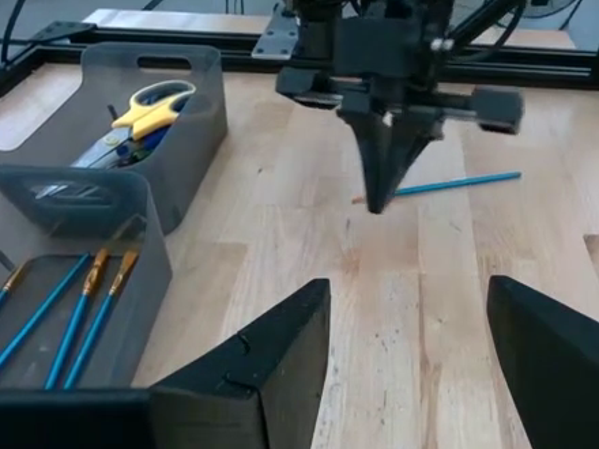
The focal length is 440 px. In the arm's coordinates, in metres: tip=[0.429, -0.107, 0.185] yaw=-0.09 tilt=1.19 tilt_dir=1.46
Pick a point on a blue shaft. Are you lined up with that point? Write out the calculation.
Blue shaft: pixel (64, 283)
Where the gripper would land if lowered vertically: below the picture
Error right in the picture ≈ -0.227 m
Error up in the picture ≈ 0.139 m
Picture right, in the arm's axes = (cos(yaw), sin(yaw)) = (cos(-0.09), sin(-0.09)) = (0.996, -0.090)
Picture up, in the arm's axes = (-sin(yaw), cos(yaw)) = (0.090, 0.996)
Move = error right · picture right + error up · picture up = -0.227 · (0.996, -0.090) + 0.139 · (0.090, 0.996) = (-0.214, 0.159) m
New position = tip + move = (0.429, -0.107) + (-0.214, 0.159) = (0.215, 0.052) m
Length of the move = √((-0.214)² + 0.159²) = 0.267 m
Lined up (within 0.02 m)? 0.267 ≥ 0.02, so no
